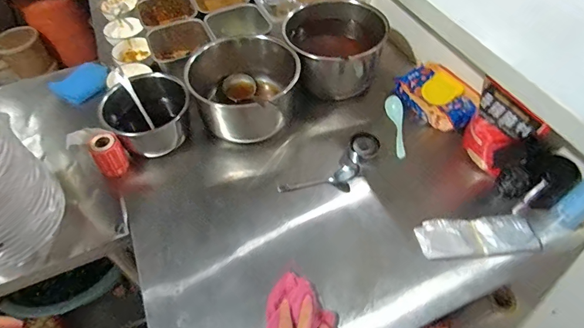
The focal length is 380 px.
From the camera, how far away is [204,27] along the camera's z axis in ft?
3.344

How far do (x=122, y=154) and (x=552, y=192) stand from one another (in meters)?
0.876

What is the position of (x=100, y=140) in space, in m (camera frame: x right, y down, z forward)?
(-0.406, -0.051, 0.780)

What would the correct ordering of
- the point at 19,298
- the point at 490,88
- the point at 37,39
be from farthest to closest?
the point at 37,39
the point at 19,298
the point at 490,88

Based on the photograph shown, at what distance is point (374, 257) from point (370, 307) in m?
0.091

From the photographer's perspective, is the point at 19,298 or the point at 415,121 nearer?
the point at 415,121

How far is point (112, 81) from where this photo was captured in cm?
91.6

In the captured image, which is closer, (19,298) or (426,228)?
(426,228)

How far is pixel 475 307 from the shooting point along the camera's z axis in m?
1.105

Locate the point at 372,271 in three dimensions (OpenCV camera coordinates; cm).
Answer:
(14.8, 19.6, 71.2)

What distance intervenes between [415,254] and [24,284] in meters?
0.751

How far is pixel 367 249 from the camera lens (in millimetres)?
731

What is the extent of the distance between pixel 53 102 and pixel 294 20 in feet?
2.210

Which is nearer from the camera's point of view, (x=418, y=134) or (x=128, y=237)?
(x=128, y=237)

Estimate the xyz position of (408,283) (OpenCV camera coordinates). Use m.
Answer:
(0.206, 0.211, 0.690)

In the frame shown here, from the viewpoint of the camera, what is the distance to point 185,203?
82.9 centimetres

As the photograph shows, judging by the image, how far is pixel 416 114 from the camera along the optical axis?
0.923 m

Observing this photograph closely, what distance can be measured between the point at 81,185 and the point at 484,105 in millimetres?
862

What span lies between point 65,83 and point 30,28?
50.39 inches

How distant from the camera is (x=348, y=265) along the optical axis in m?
0.721

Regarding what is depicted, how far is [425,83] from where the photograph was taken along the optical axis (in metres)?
0.924

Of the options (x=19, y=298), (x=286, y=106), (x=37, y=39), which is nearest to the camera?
(x=286, y=106)

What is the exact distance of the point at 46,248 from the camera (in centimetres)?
68.1
